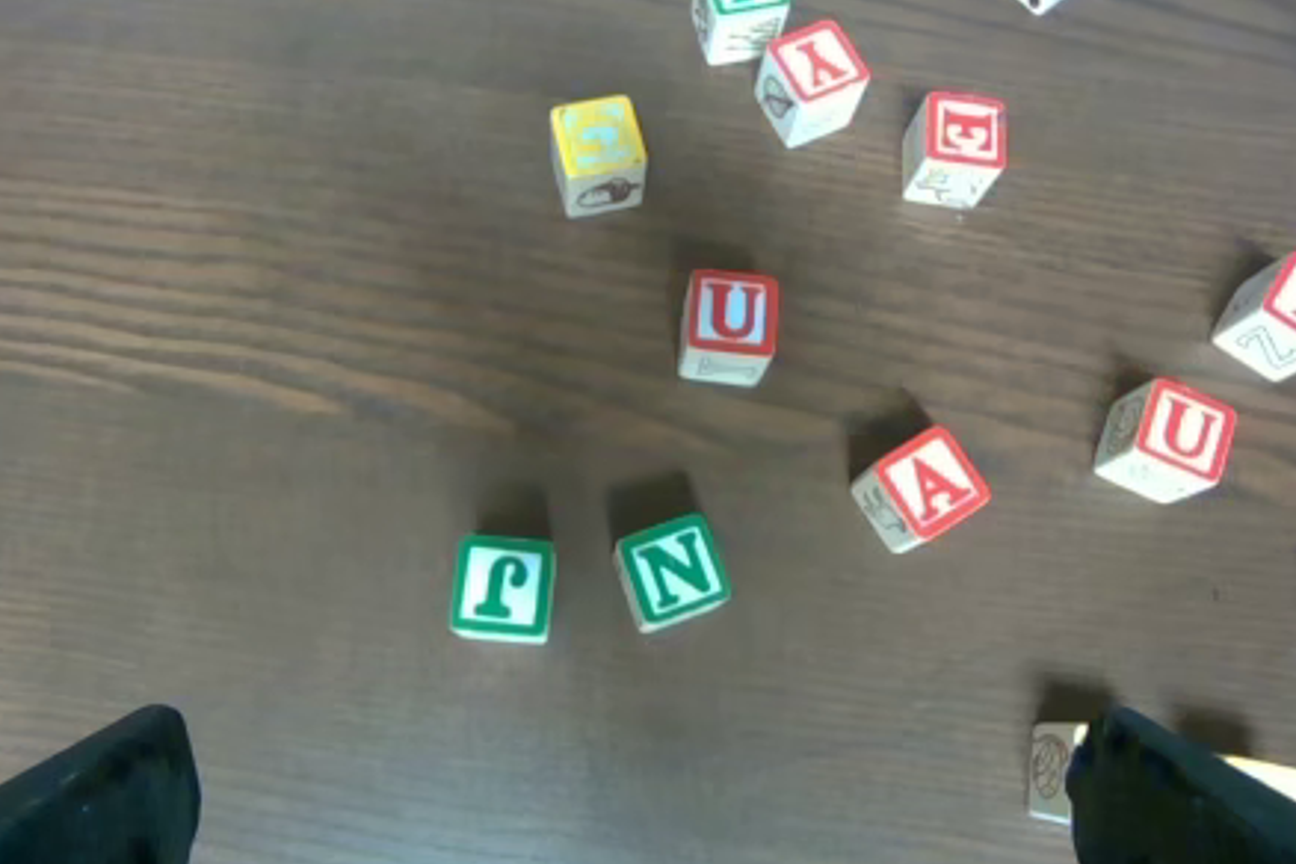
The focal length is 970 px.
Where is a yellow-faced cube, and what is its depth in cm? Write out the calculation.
Location: (596, 125)
Edges: (589, 103), (609, 210)
Size in the image = sqrt((609 - 589)^2 + (210 - 103)^2) = 109 px
True size: about 4.0 cm
Distance from the camera = focal length * true size / size in the image = 970 * 4.0 / 109 = 35.6 cm
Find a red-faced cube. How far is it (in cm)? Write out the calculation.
Location: (918, 492)
Edges: (870, 524), (966, 460)
Size in the image = sqrt((966 - 870)^2 + (524 - 460)^2) = 115 px
True size: about 3.9 cm
Distance from the camera = focal length * true size / size in the image = 970 * 3.9 / 115 = 32.9 cm
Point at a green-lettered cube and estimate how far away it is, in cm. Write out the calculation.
Location: (504, 575)
Edges: (498, 641), (507, 540)
Size in the image = sqrt((507 - 498)^2 + (641 - 540)^2) = 101 px
True size: about 3.1 cm
Distance from the camera = focal length * true size / size in the image = 970 * 3.1 / 101 = 29.8 cm
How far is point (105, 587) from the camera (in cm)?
32.5
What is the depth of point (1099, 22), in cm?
41.3
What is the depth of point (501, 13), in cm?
40.1
